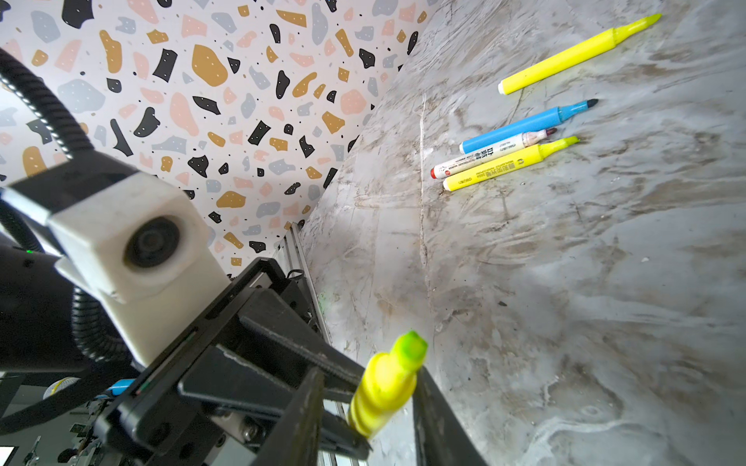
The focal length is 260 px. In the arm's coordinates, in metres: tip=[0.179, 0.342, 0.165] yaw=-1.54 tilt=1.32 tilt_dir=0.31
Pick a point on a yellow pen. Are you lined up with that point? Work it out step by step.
Yellow pen: at (529, 156)
Going straight down, the gripper lands at: (531, 423)
Offset right in the picture ≈ 0.081 m
Offset up in the picture ≈ 0.179 m
Picture right, in the arm's axes = (cos(yaw), sin(yaw)) = (cos(-1.54), sin(-1.54)) = (0.031, -1.000)
Picture up, in the arm's axes = (-sin(yaw), cos(yaw)) = (1.000, 0.031)
Move = offset right × picture right + offset up × picture up = 0.081 × (0.031, -1.000) + 0.179 × (1.000, 0.031) = (0.182, -0.075) m
Goal = tip + move = (0.179, 0.342) + (0.182, -0.075) = (0.361, 0.267) m
Length of the move = √(0.182² + (-0.075)²) = 0.197 m
Lined up (within 0.02 m)? 0.197 ≥ 0.02, so no
